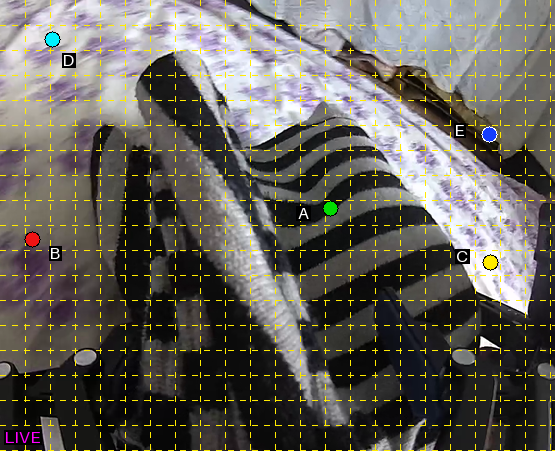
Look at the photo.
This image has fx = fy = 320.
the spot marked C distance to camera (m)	0.41
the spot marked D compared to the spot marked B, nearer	spot marked B
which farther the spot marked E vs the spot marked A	spot marked E
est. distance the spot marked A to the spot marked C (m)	0.40
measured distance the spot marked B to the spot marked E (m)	1.03
